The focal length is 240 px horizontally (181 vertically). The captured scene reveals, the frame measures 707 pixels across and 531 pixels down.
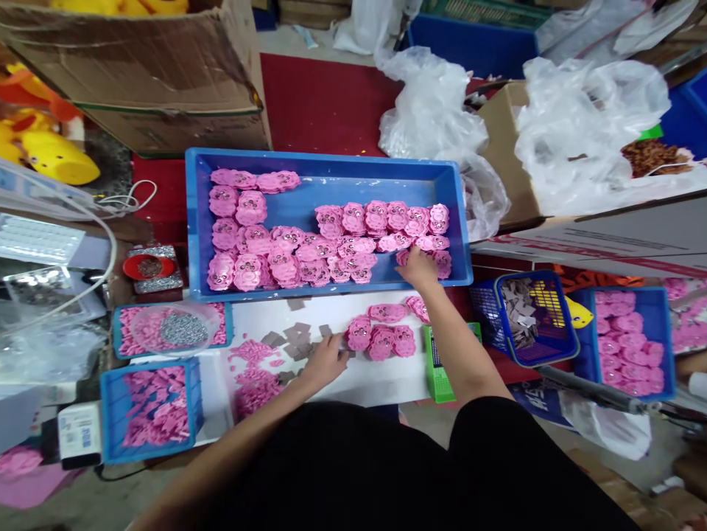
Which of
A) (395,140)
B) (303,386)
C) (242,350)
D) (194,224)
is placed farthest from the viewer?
(395,140)

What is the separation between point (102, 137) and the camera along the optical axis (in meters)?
0.507

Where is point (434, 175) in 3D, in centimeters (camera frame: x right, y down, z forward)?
(21.0, -30.9, 61.3)

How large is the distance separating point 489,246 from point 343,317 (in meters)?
0.419

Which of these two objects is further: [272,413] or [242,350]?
[242,350]

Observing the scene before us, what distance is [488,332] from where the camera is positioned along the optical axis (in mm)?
615

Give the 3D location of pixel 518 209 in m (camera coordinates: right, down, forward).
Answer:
(0.399, -0.179, 0.572)

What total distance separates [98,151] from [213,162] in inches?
9.37

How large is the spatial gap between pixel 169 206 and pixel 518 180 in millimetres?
811

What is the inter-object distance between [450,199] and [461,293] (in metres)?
0.336

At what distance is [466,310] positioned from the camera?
0.668m

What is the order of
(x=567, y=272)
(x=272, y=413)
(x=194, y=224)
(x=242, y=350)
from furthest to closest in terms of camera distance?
(x=567, y=272), (x=242, y=350), (x=194, y=224), (x=272, y=413)

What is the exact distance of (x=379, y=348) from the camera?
570mm

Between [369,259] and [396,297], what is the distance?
0.153 metres

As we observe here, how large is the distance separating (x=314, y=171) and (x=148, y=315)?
54.3 cm

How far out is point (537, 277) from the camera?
1.929 ft

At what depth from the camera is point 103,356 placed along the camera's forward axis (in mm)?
498

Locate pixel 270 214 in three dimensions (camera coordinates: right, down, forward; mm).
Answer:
(-202, -165, 583)

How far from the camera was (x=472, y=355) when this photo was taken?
0.365 meters

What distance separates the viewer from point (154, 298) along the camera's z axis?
0.537 m

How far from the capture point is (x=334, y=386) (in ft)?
1.900

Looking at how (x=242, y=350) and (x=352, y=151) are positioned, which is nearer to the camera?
(x=242, y=350)
